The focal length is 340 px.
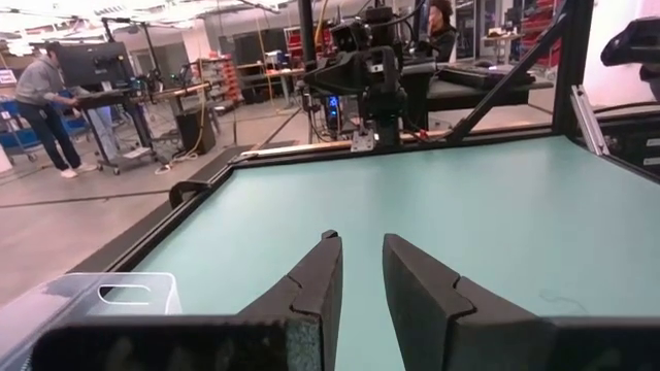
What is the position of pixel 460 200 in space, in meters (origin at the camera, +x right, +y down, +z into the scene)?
(0.222, 0.021, 0.579)

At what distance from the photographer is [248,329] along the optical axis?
0.034 metres

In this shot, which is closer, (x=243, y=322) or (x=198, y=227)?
(x=243, y=322)

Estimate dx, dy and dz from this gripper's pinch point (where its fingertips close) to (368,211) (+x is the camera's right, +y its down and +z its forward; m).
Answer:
(0.053, 0.022, 0.480)

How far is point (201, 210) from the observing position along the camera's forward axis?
696 mm

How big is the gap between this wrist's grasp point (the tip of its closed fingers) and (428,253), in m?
0.377

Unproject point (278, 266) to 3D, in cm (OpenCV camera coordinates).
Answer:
(-7.7, 11.1, 47.7)

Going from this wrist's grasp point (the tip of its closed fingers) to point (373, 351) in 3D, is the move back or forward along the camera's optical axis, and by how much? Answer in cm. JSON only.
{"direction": "forward", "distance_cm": 21.5}

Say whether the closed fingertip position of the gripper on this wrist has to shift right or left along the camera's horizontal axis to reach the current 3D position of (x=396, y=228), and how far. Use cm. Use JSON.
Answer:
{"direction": "right", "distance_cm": 9.1}

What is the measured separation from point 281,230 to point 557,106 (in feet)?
2.296

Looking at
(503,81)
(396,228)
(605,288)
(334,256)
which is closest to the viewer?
(334,256)

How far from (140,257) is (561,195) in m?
0.699

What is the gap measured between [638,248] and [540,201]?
0.490 ft

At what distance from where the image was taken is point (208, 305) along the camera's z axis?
42.2cm

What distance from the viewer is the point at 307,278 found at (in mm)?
72

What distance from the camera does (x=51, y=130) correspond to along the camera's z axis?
3.971 metres

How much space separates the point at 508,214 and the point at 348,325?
31.9 centimetres

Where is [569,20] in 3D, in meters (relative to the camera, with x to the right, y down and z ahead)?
(0.490, -0.348, 0.682)

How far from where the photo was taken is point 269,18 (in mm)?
5287

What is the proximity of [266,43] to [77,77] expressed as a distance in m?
2.680

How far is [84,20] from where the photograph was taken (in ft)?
14.929

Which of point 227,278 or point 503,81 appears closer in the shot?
point 227,278

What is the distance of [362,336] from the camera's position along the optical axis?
1.130 feet

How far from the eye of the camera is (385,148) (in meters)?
0.839

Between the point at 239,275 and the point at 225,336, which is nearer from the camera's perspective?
the point at 225,336

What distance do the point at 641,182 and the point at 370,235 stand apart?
0.463 m

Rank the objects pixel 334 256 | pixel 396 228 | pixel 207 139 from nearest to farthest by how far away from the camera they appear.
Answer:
pixel 334 256 → pixel 396 228 → pixel 207 139
